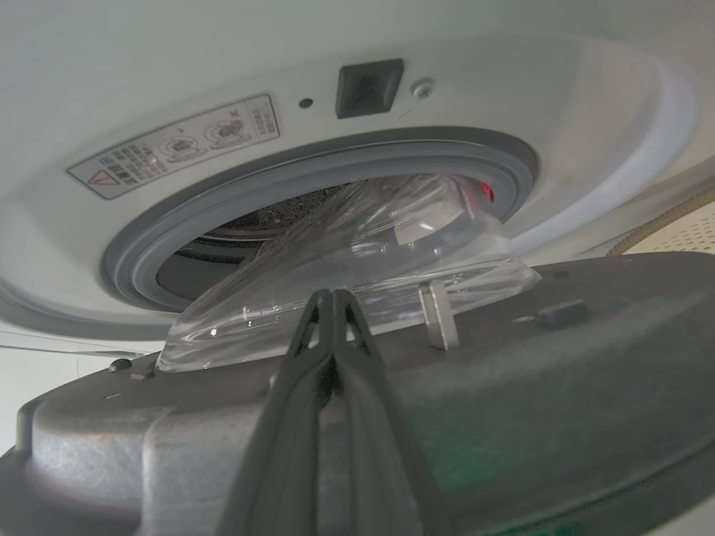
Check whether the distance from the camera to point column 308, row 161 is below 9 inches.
Yes.
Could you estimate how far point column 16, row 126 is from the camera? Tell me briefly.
Approximately 3.6 inches.
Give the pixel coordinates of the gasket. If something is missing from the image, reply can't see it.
column 319, row 168
